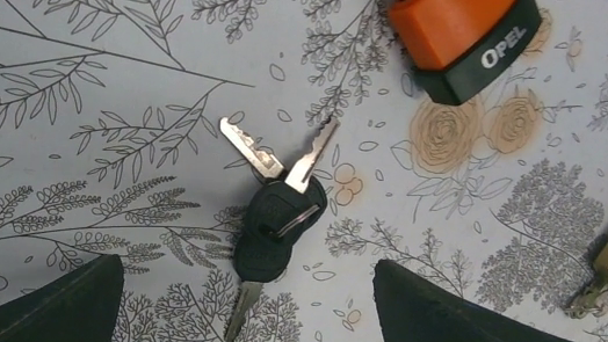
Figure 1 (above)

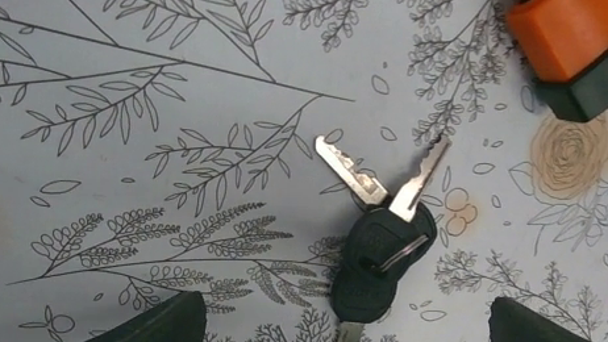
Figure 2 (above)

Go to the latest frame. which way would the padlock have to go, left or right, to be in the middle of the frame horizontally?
Left
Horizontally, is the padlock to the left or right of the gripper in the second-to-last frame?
Right
